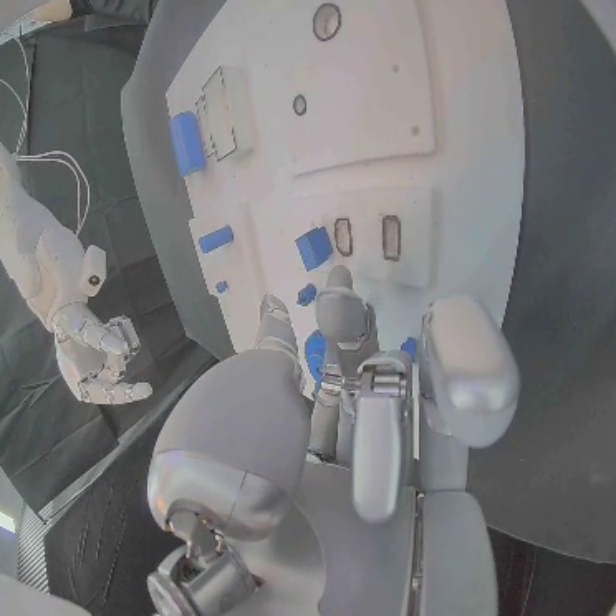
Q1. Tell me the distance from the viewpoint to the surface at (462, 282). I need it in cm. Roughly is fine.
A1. 12 cm

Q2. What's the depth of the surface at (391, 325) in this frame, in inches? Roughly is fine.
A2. 7 in

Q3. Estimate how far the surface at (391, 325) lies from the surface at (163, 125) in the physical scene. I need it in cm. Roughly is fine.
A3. 43 cm

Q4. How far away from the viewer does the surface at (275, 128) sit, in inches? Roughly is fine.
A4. 7 in

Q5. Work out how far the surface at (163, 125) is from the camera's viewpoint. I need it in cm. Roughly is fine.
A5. 29 cm

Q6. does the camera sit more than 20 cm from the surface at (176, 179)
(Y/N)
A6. Y

